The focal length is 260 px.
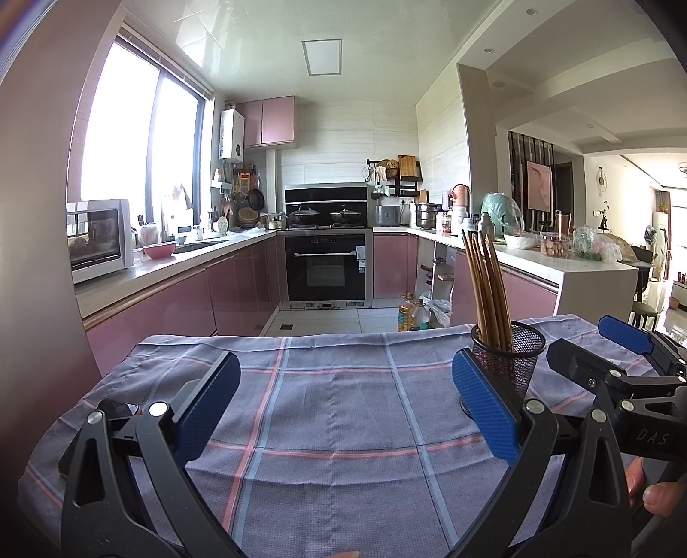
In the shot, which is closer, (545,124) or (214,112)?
(214,112)

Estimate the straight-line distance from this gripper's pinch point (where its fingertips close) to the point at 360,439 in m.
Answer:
0.170

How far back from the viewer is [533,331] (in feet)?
0.812

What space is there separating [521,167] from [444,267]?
2594 mm

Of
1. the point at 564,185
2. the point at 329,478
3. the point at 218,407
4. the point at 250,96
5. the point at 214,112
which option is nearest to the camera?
the point at 218,407

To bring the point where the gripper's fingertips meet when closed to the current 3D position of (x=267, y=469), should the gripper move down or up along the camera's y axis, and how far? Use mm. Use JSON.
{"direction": "down", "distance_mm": 143}

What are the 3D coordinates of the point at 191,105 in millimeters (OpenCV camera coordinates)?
(-1437, -1603, 1749)

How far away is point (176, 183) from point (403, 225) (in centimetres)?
214.4

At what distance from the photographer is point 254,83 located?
1958mm

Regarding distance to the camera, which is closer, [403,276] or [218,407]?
[218,407]

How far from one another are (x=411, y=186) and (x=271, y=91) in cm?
190.7

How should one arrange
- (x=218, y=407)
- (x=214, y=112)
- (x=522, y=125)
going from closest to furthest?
(x=218, y=407)
(x=214, y=112)
(x=522, y=125)

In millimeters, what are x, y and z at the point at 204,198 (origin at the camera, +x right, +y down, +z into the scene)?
(-1317, -742, 2128)

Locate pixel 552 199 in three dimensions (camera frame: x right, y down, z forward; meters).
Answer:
(3.149, -1.190, 2.981)

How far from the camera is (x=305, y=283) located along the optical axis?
256.9cm

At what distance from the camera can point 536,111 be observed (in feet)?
6.757

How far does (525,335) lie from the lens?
10.15 inches

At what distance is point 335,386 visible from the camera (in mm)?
329

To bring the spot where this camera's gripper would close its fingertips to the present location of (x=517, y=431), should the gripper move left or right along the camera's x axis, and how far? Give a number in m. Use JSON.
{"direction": "right", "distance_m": 0.051}

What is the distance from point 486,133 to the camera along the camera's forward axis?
1.609 m

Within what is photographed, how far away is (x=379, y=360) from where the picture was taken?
389mm

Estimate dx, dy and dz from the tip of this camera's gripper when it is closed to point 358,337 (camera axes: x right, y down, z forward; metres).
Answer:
(0.022, 0.066, 0.310)

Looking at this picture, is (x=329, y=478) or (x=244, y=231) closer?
(x=329, y=478)

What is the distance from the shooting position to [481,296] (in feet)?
0.925

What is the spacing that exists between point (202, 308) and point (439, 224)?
180.4 centimetres

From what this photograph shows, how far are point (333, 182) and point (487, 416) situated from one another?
3.017m

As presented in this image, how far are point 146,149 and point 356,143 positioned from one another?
2217mm
